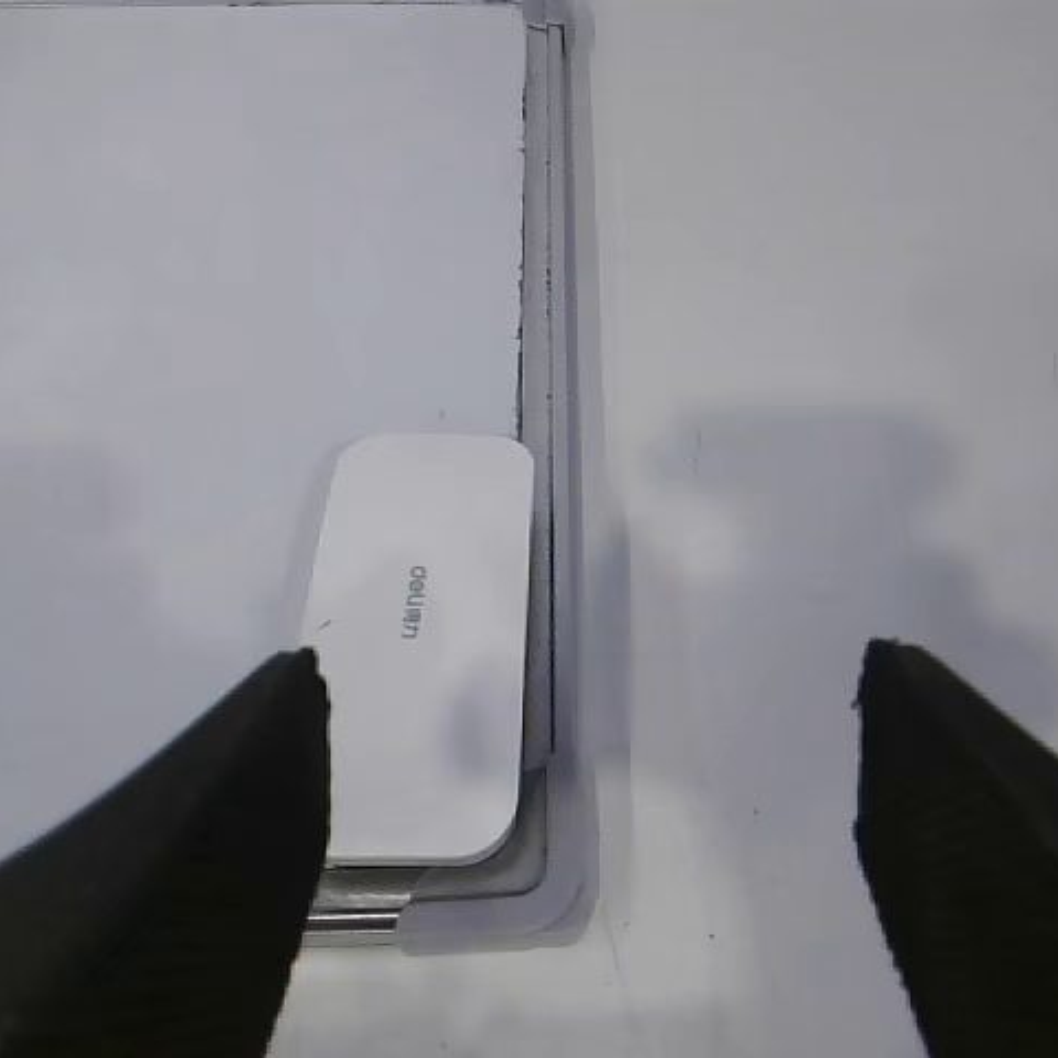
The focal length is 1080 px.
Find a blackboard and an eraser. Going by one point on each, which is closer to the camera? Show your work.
Blackboard: at (157, 265), depth ~ 42.2 cm
Eraser: at (424, 640), depth ~ 28.7 cm
Compare the depths: 28.7 < 42.2
Closer: eraser
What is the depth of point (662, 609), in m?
0.341
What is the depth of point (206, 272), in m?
0.420
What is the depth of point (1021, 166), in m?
0.474
